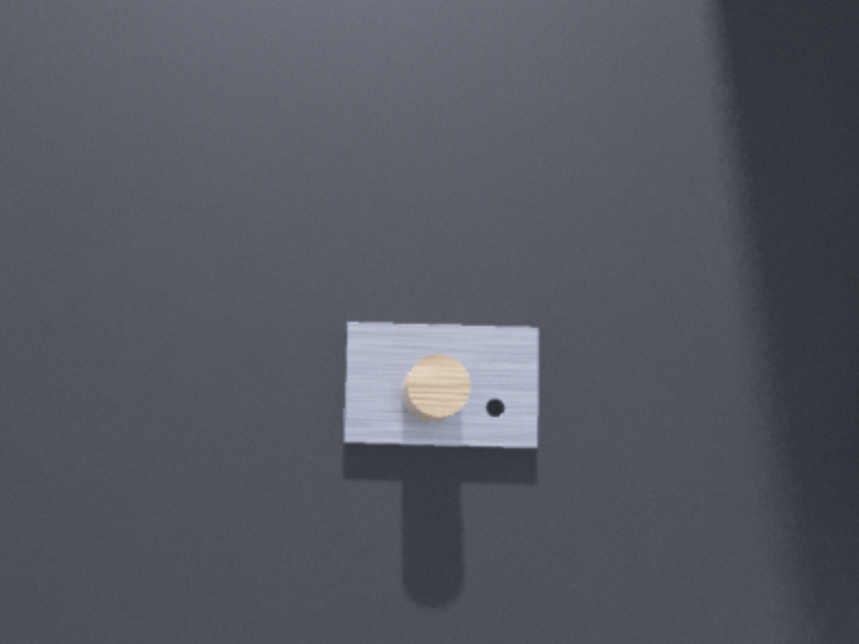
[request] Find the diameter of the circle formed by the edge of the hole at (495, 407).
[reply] 10 mm
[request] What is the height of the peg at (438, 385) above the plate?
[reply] 35 mm
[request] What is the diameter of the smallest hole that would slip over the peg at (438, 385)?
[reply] 32 mm
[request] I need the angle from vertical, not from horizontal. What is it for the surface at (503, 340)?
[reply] 90°
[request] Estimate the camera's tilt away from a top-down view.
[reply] 11°
